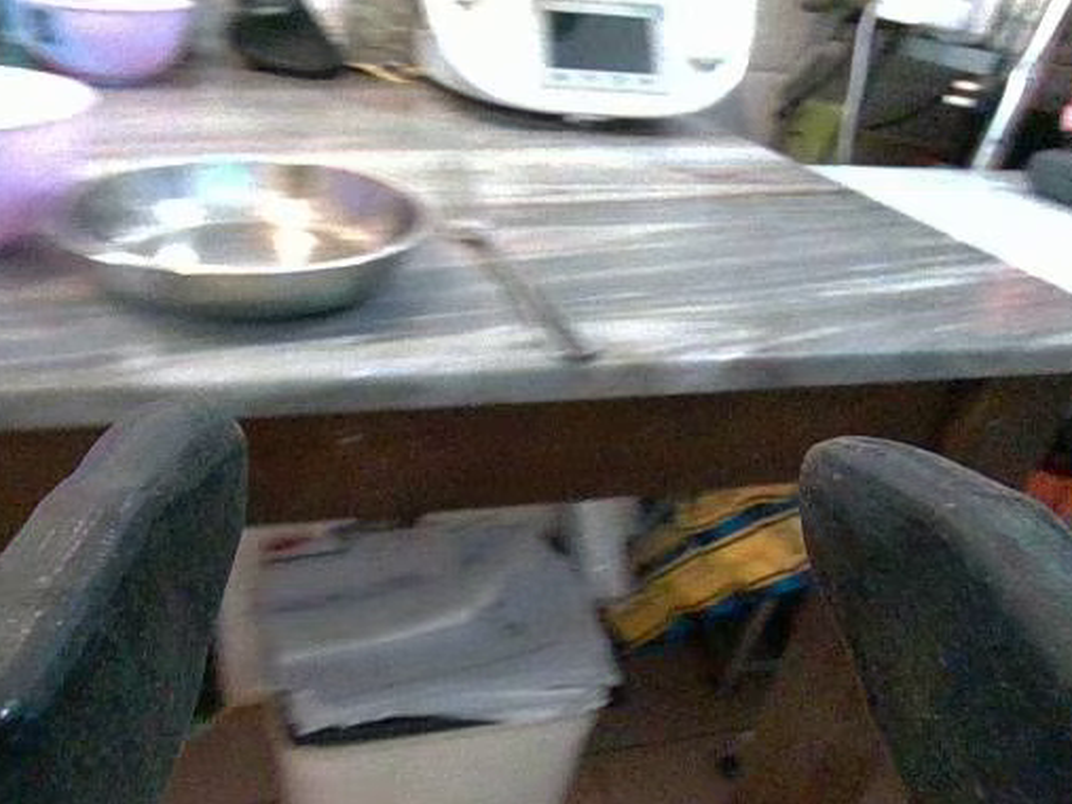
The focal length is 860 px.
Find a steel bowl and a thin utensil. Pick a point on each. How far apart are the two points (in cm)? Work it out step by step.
Steel bowl: at (242, 229), depth ≈ 38.8 cm
Thin utensil: at (521, 290), depth ≈ 38.5 cm
Difference across the image ≈ 12.9 cm
Depth difference = 38.8 − 38.5 = 0.3 cm
Distance = √(difference across the image² + depth difference²) = √(12.9² + 0.3²) = 12.9 cm
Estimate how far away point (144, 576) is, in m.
0.07
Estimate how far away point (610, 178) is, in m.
0.56
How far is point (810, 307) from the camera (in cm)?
39.5
